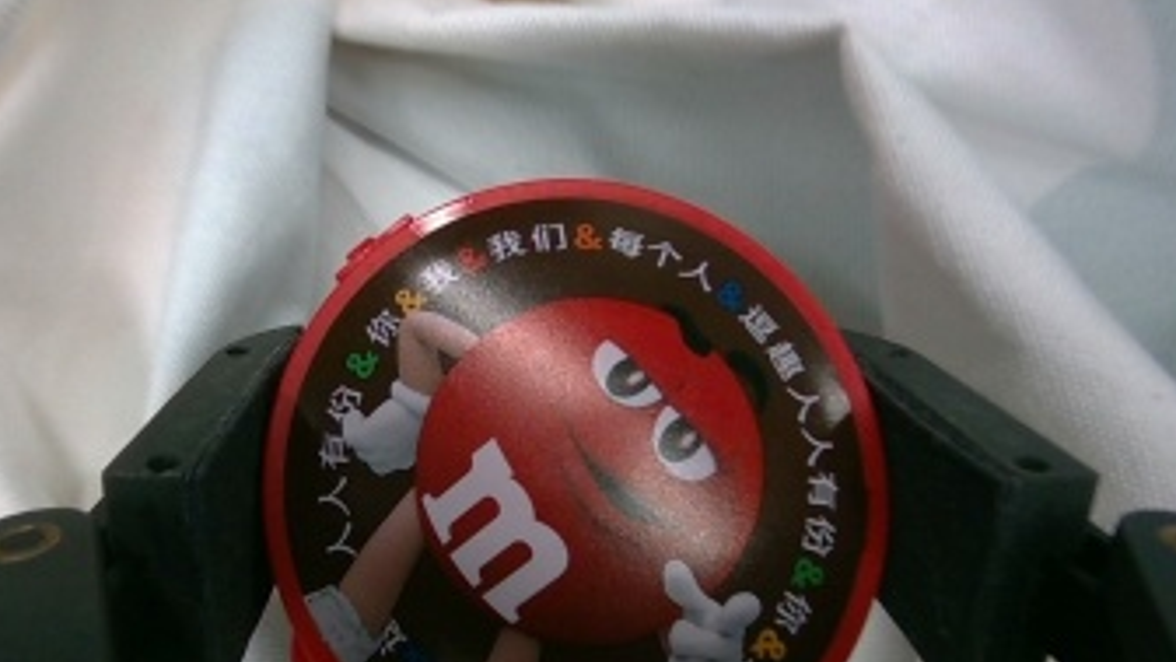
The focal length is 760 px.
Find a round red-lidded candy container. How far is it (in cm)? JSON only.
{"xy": [575, 502], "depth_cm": 6.6}
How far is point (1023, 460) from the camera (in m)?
0.064
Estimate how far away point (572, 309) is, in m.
0.070
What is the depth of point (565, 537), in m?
0.066
